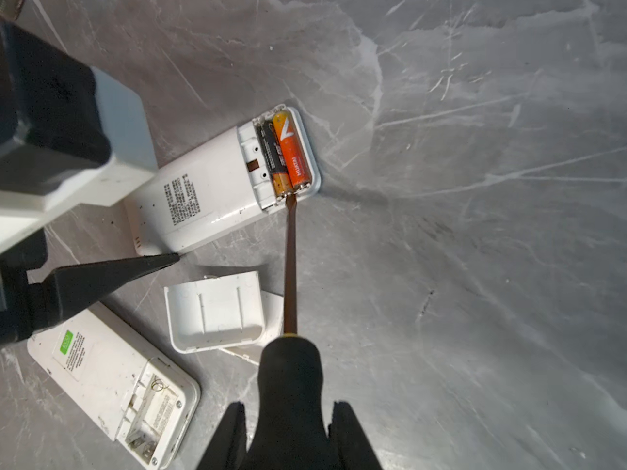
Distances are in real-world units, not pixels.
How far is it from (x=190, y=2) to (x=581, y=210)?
268 millimetres

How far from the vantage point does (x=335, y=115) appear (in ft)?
0.629

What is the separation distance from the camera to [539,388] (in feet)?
0.503

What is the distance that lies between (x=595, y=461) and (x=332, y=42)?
228 millimetres

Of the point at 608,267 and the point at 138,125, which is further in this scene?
the point at 608,267

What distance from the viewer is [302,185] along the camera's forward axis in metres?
0.184

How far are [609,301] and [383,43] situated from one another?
0.520 ft

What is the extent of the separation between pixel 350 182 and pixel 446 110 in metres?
0.060

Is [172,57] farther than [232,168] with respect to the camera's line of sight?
Yes

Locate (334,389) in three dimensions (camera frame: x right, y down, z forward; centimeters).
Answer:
(1.0, 7.8, 17.7)

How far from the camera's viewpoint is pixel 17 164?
0.074 m

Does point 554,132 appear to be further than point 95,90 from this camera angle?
Yes

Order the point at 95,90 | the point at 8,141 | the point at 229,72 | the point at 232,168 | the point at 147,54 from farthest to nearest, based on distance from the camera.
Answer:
the point at 147,54
the point at 229,72
the point at 232,168
the point at 95,90
the point at 8,141

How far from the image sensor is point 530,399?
0.154 metres

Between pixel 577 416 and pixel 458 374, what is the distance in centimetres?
4.6

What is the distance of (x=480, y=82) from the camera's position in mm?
172

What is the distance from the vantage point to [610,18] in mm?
160

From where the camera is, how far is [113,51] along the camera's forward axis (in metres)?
0.250

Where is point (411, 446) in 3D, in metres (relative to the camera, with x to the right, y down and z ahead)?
(0.047, 0.097, 0.165)

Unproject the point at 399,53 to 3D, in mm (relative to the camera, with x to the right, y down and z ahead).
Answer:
(47, -94, 185)

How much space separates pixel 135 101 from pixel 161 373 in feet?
0.505

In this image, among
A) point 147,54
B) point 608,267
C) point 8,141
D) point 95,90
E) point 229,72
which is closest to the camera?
point 8,141

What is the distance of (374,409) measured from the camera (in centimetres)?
17.1
